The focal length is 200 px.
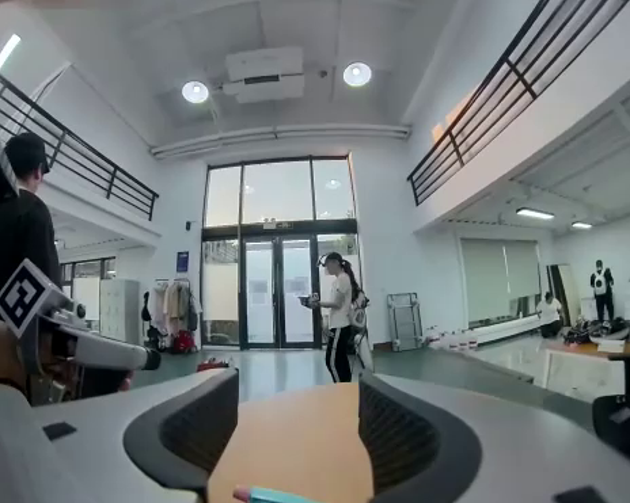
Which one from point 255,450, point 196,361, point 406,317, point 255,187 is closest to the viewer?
point 255,450

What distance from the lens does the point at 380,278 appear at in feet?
12.696

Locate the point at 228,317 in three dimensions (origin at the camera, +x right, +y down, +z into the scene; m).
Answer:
(-1.767, 1.352, 3.837)

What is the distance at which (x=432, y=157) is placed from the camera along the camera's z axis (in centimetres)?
346.9

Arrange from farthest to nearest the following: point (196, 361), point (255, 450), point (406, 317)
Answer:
point (406, 317), point (196, 361), point (255, 450)

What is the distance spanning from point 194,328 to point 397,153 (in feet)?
18.537

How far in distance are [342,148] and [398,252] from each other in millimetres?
2614

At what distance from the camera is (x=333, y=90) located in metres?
4.090

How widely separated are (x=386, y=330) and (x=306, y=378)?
6.602ft

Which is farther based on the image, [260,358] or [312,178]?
[312,178]

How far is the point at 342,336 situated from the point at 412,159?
4226 mm

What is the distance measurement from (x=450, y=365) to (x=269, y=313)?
10.765 ft

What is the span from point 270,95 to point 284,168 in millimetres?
1587

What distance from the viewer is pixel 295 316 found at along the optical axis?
3.885 meters

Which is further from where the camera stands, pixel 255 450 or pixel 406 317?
pixel 406 317

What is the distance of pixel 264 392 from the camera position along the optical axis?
1849 millimetres

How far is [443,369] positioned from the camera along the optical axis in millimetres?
2359

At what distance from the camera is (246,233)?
416.6 cm

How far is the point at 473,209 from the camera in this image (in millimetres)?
3451

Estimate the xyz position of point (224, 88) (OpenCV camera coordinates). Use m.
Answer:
(-1.622, -3.139, 3.178)

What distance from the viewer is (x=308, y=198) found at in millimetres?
4430

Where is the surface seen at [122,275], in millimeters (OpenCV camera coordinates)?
(-4436, 458, 3591)

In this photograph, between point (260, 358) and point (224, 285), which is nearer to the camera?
point (260, 358)
